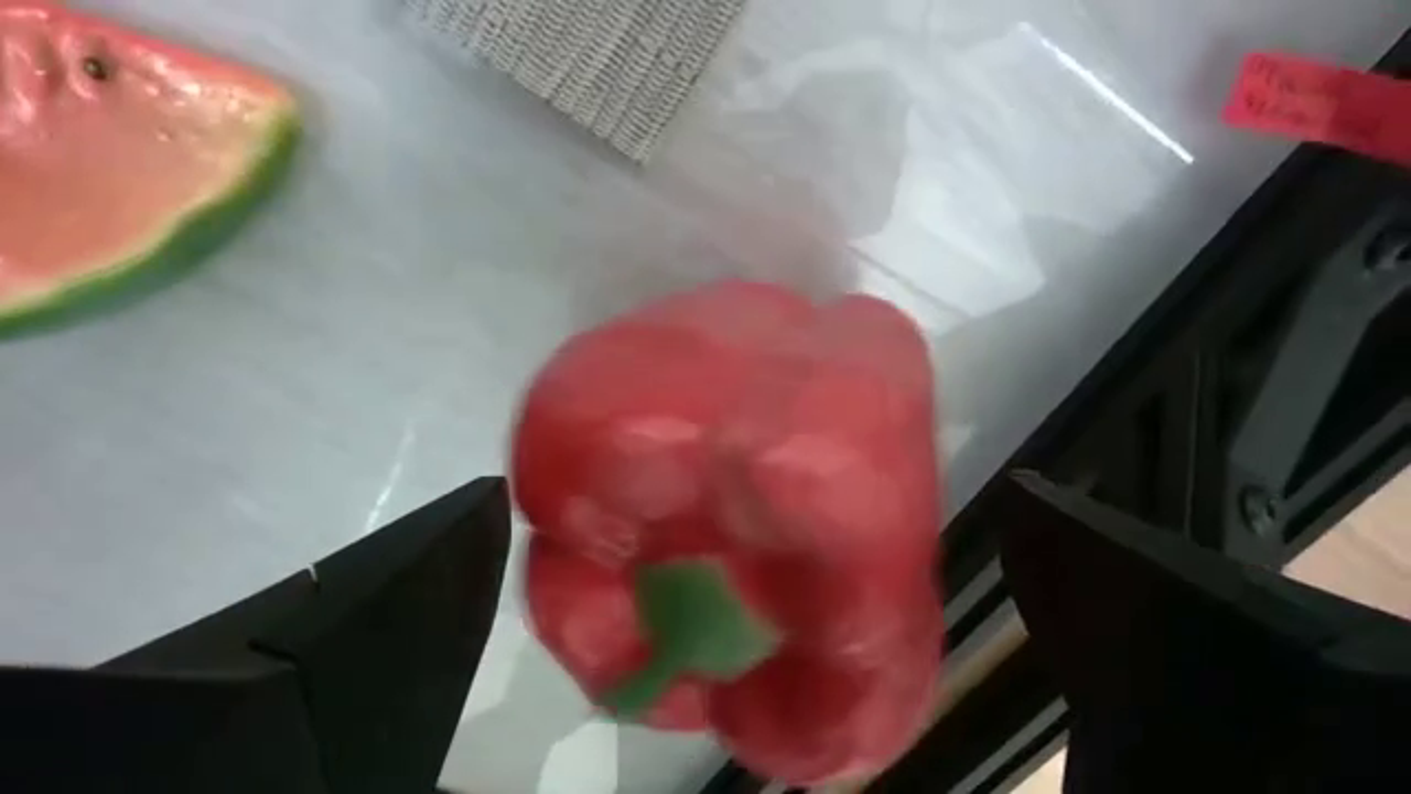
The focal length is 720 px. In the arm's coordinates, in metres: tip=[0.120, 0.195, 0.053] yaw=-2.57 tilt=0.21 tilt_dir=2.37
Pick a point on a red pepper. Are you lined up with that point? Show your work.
Red pepper: at (728, 519)
Going straight down, the gripper lands at: (770, 516)
Error right in the image ≈ -0.007 m
Error up in the image ≈ 0.008 m
Image right, in the arm's axes = (cos(yaw), sin(yaw)) = (cos(-2.57), sin(-2.57)) = (-0.841, -0.541)
Image up, in the arm's axes = (-sin(yaw), cos(yaw)) = (0.541, -0.841)
Move = error right · image right + error up · image up = -0.007 · (-0.841, -0.541) + 0.008 · (0.541, -0.841) = (0.010, -0.003) m
New position = tip + move = (0.120, 0.195) + (0.010, -0.003) = (0.130, 0.192) m
Length of the move = √(0.010² + (-0.003)²) = 0.010 m
Lined up (within 0.02 m)? 0.010 < 0.02, so yes
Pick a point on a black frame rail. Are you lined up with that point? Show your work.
Black frame rail: at (1301, 420)
Going straight down, the gripper lands at: (770, 516)
Error right in the image ≈ 0.114 m
Error up in the image ≈ -0.009 m, after correcting for the viewing angle (in raw pixels, the point is above the landing spot)
Image right, in the arm's axes = (cos(yaw), sin(yaw)) = (cos(-2.57), sin(-2.57)) = (-0.841, -0.541)
Image up, in the arm's axes = (-sin(yaw), cos(yaw)) = (0.541, -0.841)
Move = error right · image right + error up · image up = 0.114 · (-0.841, -0.541) + (-0.009) · (0.541, -0.841) = (-0.101, -0.054) m
New position = tip + move = (0.120, 0.195) + (-0.101, -0.054) = (0.019, 0.141) m
Length of the move = √((-0.101)² + (-0.054)²) = 0.115 m
Lined up (within 0.02 m)? 0.115 ≥ 0.02, so no
